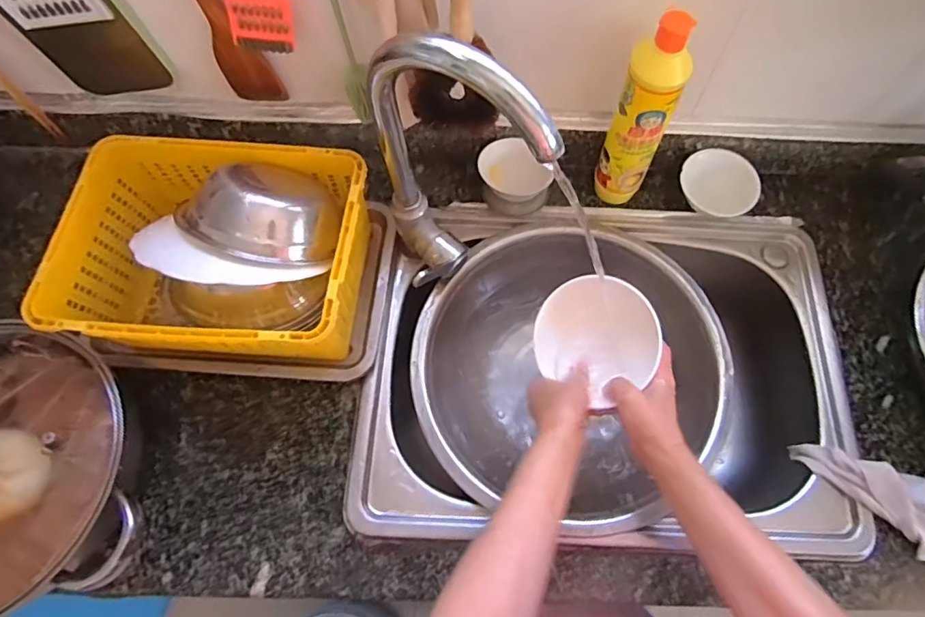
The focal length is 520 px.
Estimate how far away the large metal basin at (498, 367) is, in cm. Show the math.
Opposite edges: (409, 375), (731, 375)
Physical size ≈ 38.6 cm
Size in pixels = 731 - 409 = 322 px
Distance = focal length · physical size / size in pixels = 520 · 38.6 / 322 = 62.3 cm
